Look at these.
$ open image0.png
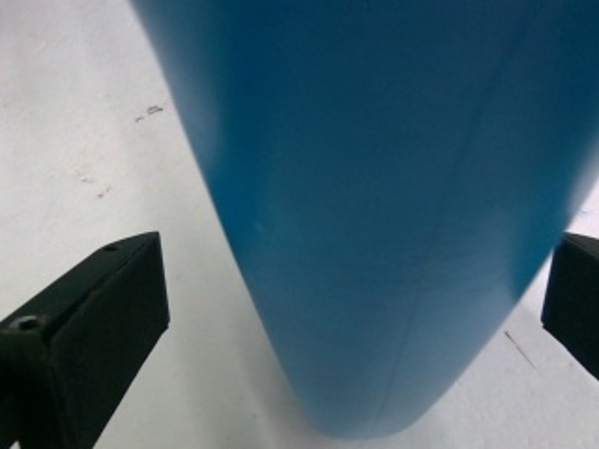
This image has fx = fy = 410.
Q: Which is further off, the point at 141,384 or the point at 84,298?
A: The point at 141,384 sits farther back.
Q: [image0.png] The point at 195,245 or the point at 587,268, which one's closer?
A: the point at 587,268
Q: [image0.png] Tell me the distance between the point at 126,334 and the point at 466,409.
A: Around 11.7 centimetres.
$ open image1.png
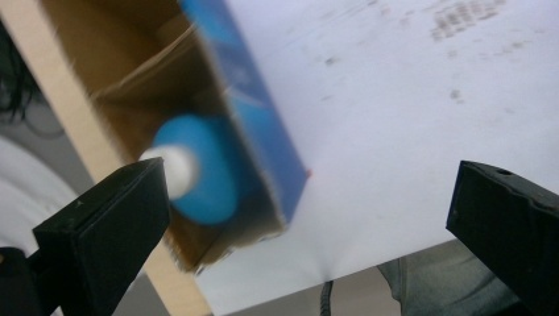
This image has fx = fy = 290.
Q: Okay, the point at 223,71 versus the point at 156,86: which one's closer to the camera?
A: The closer one is the point at 223,71.
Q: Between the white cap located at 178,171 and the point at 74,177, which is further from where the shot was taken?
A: The point at 74,177, I'd say.
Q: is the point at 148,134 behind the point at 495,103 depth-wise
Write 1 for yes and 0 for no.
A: 0
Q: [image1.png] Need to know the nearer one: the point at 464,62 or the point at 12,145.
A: I'd say the point at 464,62.
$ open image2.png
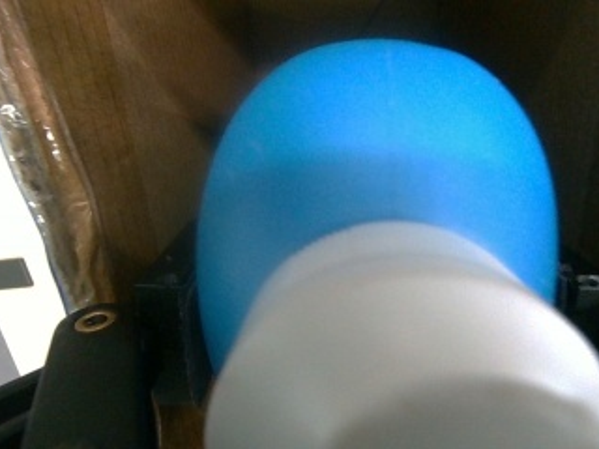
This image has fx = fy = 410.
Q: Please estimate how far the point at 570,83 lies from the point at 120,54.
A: About 9.2 centimetres.
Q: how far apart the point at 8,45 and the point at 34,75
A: Just about 0.4 centimetres.
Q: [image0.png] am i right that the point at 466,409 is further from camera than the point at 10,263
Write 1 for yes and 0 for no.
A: 0
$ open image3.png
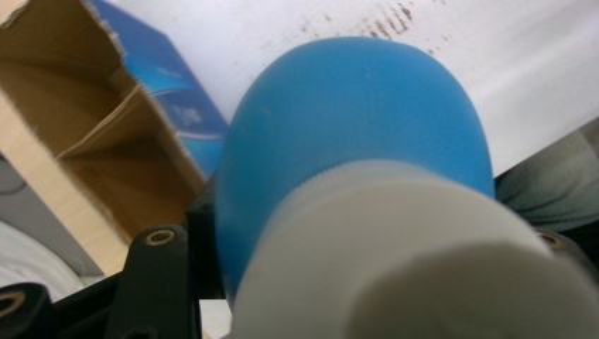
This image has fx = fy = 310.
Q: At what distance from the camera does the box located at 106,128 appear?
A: Approximately 25.4 centimetres.
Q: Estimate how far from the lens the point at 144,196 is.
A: The depth is 32.1 centimetres.
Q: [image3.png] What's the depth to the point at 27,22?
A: I'd estimate 26.4 centimetres.
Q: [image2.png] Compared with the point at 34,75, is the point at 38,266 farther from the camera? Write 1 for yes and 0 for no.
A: 1
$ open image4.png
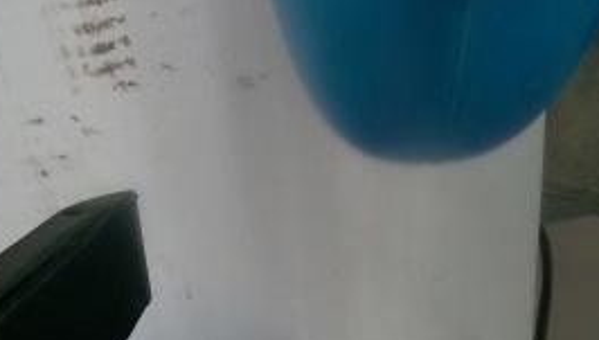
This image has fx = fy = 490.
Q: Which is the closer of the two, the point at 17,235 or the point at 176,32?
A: The point at 176,32 is closer.
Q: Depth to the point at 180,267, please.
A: It's about 31.4 centimetres away.
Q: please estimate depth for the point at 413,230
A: It's about 29.0 centimetres away.
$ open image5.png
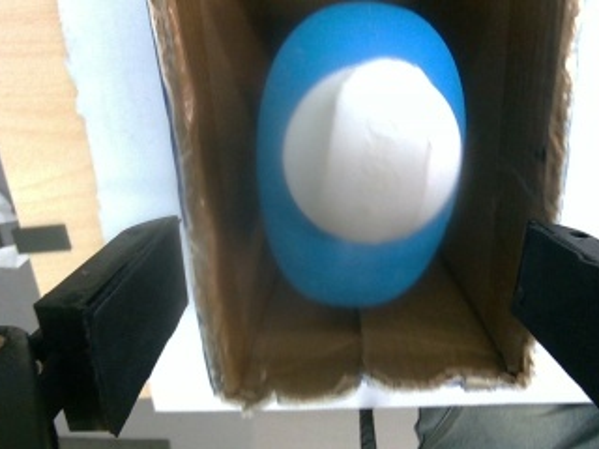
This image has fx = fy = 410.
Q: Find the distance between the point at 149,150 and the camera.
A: About 28.0 centimetres.
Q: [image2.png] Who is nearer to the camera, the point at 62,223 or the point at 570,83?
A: The point at 62,223 is nearer the lens.
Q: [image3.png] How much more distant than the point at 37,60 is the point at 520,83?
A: 7.9 centimetres, approximately.
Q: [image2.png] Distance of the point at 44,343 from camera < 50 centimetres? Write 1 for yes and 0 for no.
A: 1
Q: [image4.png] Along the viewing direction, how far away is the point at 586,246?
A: It's 98.0 centimetres away.
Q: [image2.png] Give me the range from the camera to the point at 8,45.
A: Depth: 5.4 centimetres.
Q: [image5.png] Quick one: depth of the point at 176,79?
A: About 10.4 centimetres from the camera.
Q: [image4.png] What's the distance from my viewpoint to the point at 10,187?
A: 30.9 centimetres or so.
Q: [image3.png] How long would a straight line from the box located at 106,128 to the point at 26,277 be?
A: Straight line: 132.5 centimetres.
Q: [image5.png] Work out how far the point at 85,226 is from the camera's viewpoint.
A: Roughly 31.7 centimetres from the viewpoint.
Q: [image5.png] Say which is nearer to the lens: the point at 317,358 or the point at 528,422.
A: The point at 317,358, by the look of it.
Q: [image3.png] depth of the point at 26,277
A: Somewhere near 115.0 centimetres.
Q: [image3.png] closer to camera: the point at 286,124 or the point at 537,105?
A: It looks like the point at 286,124 is nearer.
